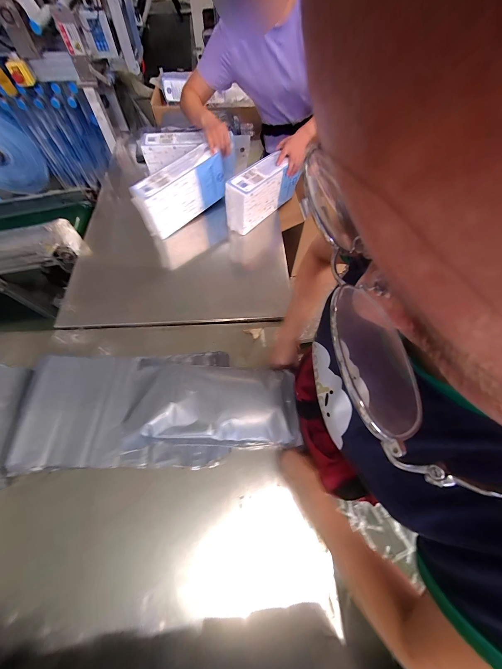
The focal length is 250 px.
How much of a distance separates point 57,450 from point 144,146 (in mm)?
947

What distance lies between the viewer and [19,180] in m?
1.374

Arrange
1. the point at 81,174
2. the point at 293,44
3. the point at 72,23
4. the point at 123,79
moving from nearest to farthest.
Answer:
the point at 293,44, the point at 72,23, the point at 123,79, the point at 81,174

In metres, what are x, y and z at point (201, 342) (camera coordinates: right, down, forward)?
(-0.147, 0.025, 0.723)

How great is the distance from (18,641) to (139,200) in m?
1.034

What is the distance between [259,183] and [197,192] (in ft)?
0.732

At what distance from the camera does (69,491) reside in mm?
724

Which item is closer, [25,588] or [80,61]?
[25,588]

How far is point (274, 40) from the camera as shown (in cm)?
70.1

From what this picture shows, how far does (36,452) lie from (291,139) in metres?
1.115

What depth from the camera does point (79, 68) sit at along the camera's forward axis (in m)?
1.029

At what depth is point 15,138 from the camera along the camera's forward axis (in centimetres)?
120.2

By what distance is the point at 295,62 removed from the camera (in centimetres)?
75.2

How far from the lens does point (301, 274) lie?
525 millimetres

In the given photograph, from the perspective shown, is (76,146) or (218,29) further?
(76,146)

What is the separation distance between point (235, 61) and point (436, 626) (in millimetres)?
1335

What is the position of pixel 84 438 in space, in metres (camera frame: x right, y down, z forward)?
(-0.379, 0.237, 0.560)

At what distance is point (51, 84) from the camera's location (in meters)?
1.061

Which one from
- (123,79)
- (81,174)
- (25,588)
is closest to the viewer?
(25,588)

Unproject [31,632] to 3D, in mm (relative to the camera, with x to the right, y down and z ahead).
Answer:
(-440, 598, 492)

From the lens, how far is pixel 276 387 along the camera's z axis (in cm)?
55.3

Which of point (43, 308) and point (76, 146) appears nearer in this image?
point (43, 308)

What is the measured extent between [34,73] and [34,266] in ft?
2.750
